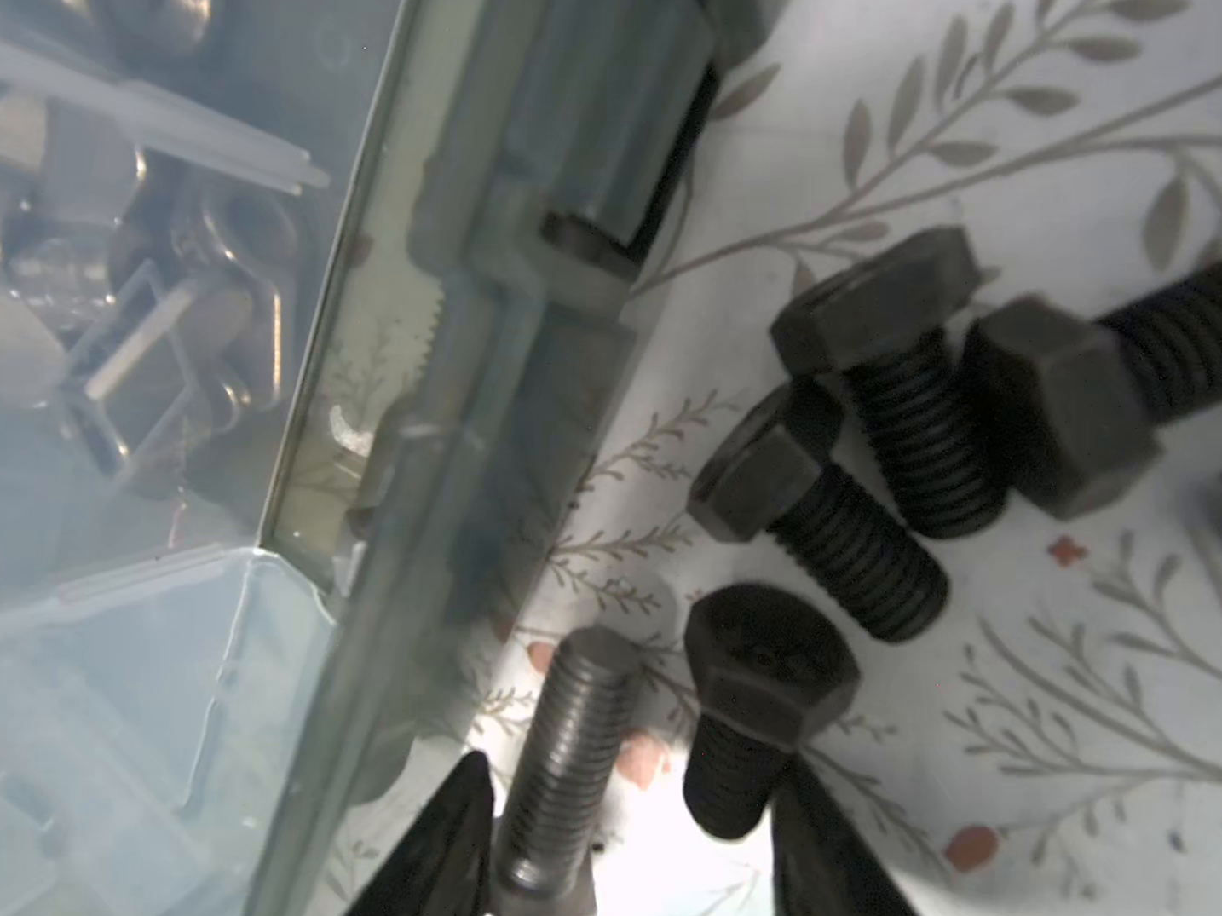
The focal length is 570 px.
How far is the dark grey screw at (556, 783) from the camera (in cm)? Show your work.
Real size ≈ 1.5 cm
Edge pixels: (514, 774), (605, 794)
Size in pixels = √((605 − 514)² + (794 − 774)²) = 93 px
Distance = focal length × real size ÷ size in pixels = 570 × 1.5 ÷ 93 = 9.2 cm
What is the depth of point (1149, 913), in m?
0.080
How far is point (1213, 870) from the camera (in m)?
0.077
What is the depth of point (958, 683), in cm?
8.5
